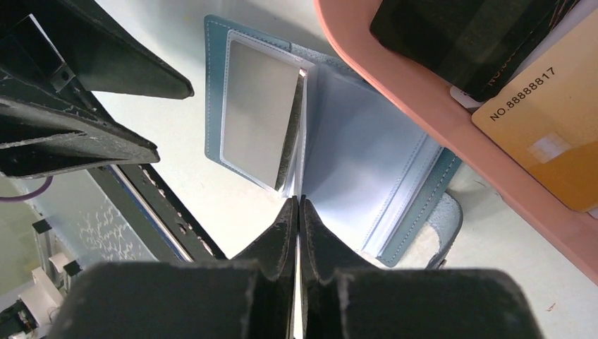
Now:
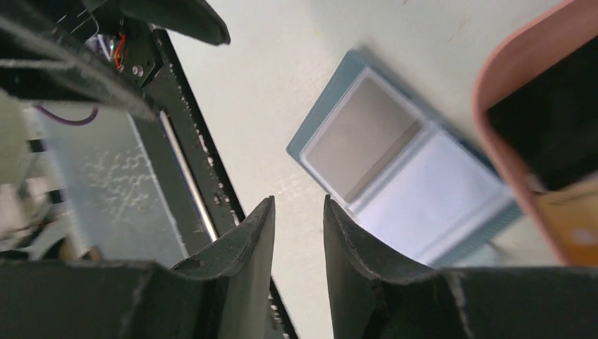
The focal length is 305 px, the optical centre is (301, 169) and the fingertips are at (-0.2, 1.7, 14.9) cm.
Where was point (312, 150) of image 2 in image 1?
[225, 146]
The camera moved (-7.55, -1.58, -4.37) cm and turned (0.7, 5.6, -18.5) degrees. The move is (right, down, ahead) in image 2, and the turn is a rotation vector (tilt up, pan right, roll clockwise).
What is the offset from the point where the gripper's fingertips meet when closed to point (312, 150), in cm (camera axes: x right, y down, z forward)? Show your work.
Same point in image 1: (225, 146)
Lens distortion: small
With the camera's turn undone = (225, 146) rotated by (-0.7, -5.6, 18.5) degrees = (204, 121)
Shift in x = 204 - 312 = -108 px
Pixels from centre = 204 - 301 = -97 px
Depth = (focal length · move right - pixels from centre · move ahead) / shift = (305 · (-7.55) - (-97) · (-4.37)) / (-108) = (-2302.75 - 423.89) / (-108) = -2726.64 / (-108) = 25.2 cm
Right of the camera = (x - centre x) · depth / focal length = (312 - 301) · 25.2 / 305 = 0.9 cm
Down from the camera = (y - centre y) · depth / focal length = (150 - 169) · 25.2 / 305 = -1.6 cm
From the fingertips = (right, down, depth) - fingertips = (0.9, -1.6, 25.2) - (-0.2, 1.7, 14.9) = (1.1, -3.3, 10.3) cm
Between the fingers? no
